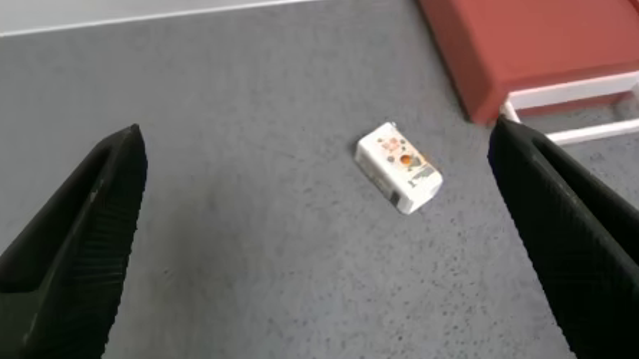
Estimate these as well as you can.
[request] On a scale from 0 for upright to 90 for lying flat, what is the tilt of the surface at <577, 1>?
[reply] Approx. 89°
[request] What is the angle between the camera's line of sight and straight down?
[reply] Approx. 26°
